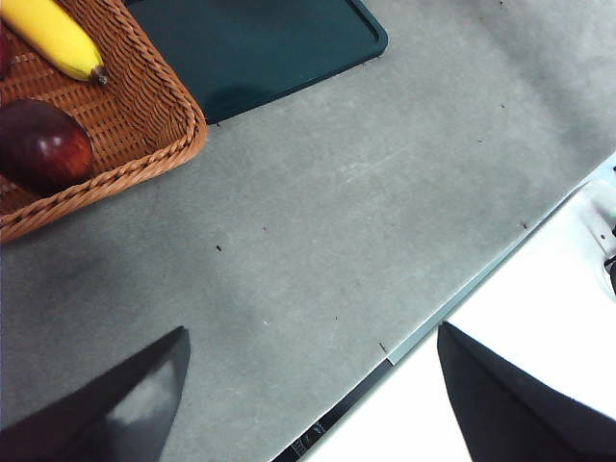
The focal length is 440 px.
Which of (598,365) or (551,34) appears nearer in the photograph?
(598,365)

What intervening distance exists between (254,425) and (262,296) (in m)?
0.094

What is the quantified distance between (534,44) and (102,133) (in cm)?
57.1

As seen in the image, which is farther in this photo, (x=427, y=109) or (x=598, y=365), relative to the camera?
(x=427, y=109)

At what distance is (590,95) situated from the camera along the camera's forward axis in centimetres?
60.3

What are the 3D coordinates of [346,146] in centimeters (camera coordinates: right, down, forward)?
(3.2, -8.5, 43.8)

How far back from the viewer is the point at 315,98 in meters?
0.451

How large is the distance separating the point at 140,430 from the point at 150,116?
0.302 meters

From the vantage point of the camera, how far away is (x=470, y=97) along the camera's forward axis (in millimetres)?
526

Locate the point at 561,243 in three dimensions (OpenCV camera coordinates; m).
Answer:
(0.264, 0.012, 0.472)

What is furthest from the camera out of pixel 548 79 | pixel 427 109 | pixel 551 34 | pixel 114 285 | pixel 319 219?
pixel 551 34

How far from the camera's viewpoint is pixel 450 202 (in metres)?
0.449

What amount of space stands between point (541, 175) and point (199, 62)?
39.4cm

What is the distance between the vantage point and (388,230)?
413 mm

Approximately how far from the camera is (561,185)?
51.1 cm

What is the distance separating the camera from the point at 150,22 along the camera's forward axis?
1.387ft

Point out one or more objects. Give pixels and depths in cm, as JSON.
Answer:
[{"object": "plum", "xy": [43, 146], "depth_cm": 28.0}]

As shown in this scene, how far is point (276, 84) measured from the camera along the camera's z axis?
43.9cm
